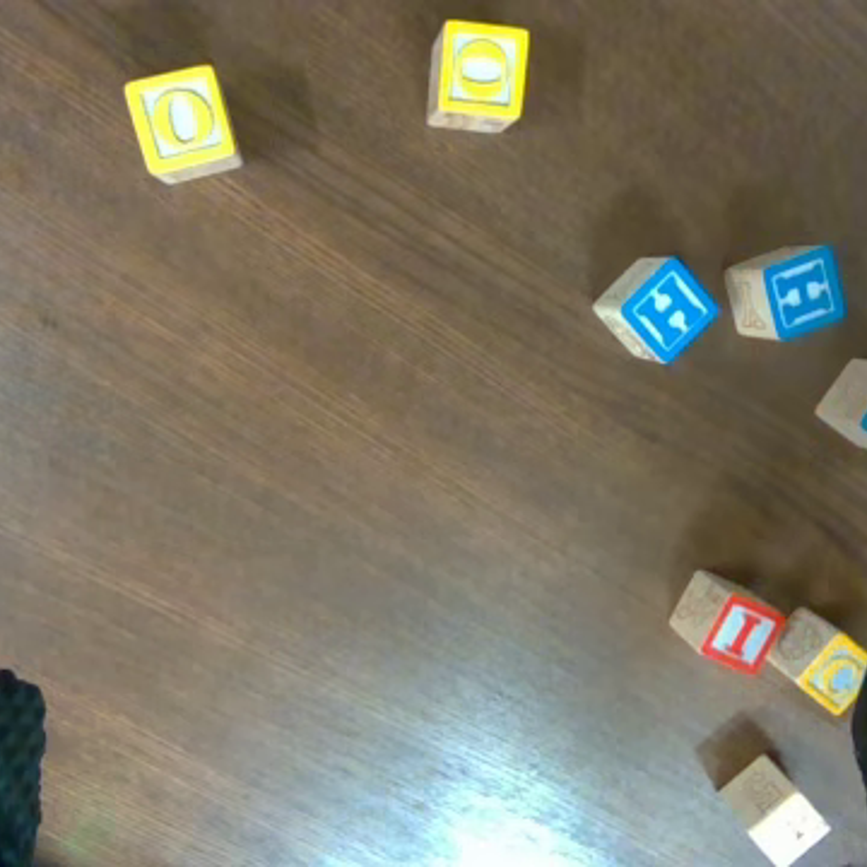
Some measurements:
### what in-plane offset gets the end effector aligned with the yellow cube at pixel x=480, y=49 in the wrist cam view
Right: 2.0 cm, up: 7.3 cm

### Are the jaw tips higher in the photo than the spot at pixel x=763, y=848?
Yes

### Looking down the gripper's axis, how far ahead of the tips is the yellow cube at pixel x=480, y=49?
23.2 cm

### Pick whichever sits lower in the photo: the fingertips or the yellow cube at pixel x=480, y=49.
The fingertips

